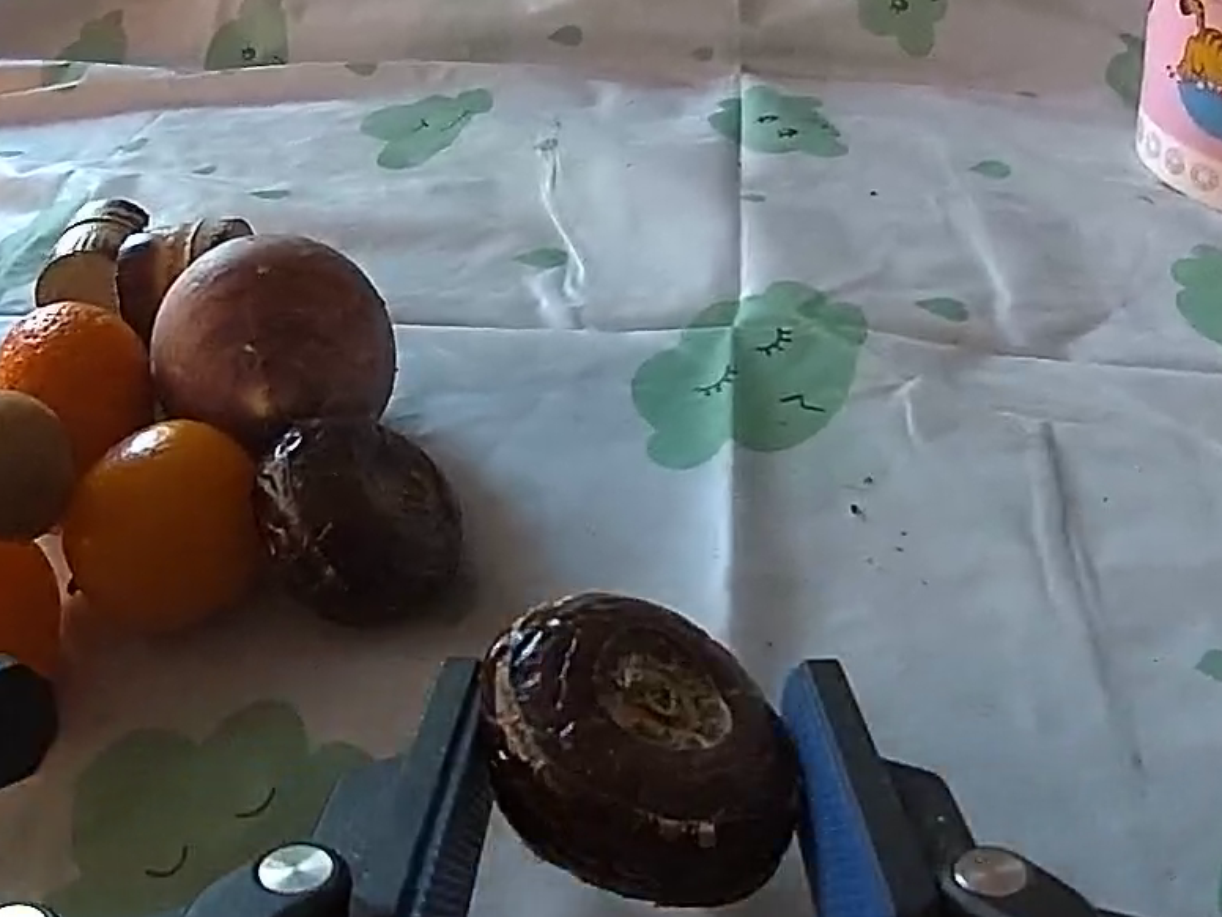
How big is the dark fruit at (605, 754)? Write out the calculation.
Actual size ~ 3.3 cm
Edges: (491, 767), (786, 736)
Apparent size = sqrt((786 - 491)**2 + (767 - 736)**2) = 297 px
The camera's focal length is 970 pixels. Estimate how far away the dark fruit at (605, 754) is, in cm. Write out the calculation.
Depth = focal length * actual size / apparent size = 970 * 3.3 / 297 = 10.8 cm
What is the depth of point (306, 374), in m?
0.167
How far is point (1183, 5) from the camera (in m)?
0.261
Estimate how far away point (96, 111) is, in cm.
36.4
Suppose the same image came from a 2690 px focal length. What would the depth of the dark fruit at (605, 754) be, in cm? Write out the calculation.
Depth = focal length * actual size / apparent size = 2690 * 3.3 / 297 = 29.9 cm
